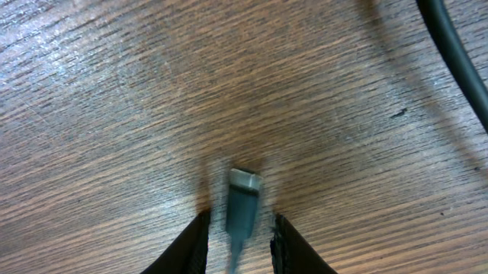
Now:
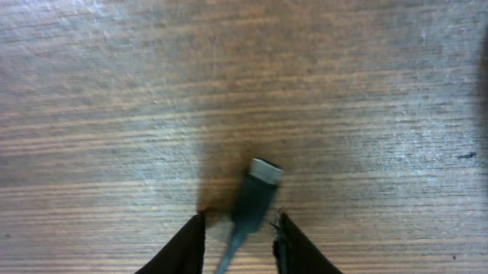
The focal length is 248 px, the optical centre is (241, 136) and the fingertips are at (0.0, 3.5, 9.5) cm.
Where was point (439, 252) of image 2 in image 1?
[424, 212]
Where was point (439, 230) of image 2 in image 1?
[412, 191]
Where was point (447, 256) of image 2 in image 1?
[434, 214]
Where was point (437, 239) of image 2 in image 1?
[415, 200]
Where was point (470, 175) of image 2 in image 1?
[413, 130]
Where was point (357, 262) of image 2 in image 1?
[349, 243]
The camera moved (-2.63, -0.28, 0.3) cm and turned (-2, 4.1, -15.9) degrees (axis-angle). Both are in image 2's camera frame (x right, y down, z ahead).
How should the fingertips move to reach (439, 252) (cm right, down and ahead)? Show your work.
In image 1: (424, 212)
Lens distortion: small
Corrected for the turn = (424, 212) rotated by (2, -4.1, 15.9) degrees = (372, 242)
Parallax in x = 372 - 439 = -67 px
Pixels from centre = 372 - 241 = 131 px
Depth = (focal length × move right - pixels from centre × move ahead) / parallax = (248 × (-2.63) - 131 × 0.3) / (-67) = (-652.24 - 39.3) / (-67) = -691.54 / (-67) = 10.3 cm
Right of the camera = (x - centre x) × depth / focal length = (439 - 241) × 10.3 / 248 = 8.2 cm
Down from the camera = (y - centre y) × depth / focal length = (252 - 136) × 10.3 / 248 = 4.8 cm
From the fingertips = (right, down, depth) - fingertips = (8.2, 4.8, 10.3) - (0.0, 3.5, 9.5) = (8.2, 1.3, 0.8) cm
Would closing now pinch that exact spot? no
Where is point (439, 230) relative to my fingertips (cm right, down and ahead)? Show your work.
In image 1: (412, 191)
Lens distortion: small
Corrected for the turn = (412, 191) rotated by (2, -4.1, 15.9) degrees = (367, 220)
Parallax in x = 367 - 439 = -72 px
Pixels from centre = 367 - 241 = 126 px
Depth = (focal length × move right - pixels from centre × move ahead) / parallax = (248 × (-2.63) - 126 × 0.3) / (-72) = (-652.24 - 37.8) / (-72) = -690.04 / (-72) = 9.6 cm
Right of the camera = (x - centre x) × depth / focal length = (439 - 241) × 9.6 / 248 = 7.7 cm
Down from the camera = (y - centre y) × depth / focal length = (230 - 136) × 9.6 / 248 = 3.6 cm
From the fingertips = (right, down, depth) - fingertips = (7.7, 3.6, 9.6) - (0.0, 3.5, 9.5) = (7.7, 0.1, 0.1) cm
Would closing now pinch that exact spot? no
